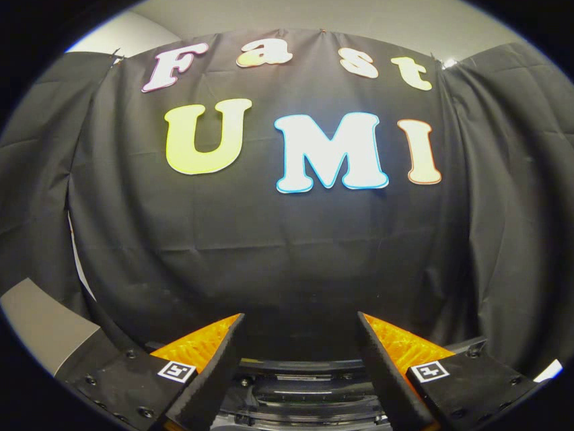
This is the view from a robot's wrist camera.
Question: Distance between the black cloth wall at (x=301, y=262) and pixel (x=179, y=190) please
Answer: The segment joining the black cloth wall at (x=301, y=262) and pixel (x=179, y=190) has a length of 49.3 centimetres.

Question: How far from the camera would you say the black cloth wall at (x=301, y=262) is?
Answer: The distance between the lens and the black cloth wall at (x=301, y=262) is 68.1 centimetres.

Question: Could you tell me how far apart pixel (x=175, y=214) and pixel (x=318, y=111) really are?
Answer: The vector from pixel (x=175, y=214) to pixel (x=318, y=111) has a length of 62.4 centimetres.

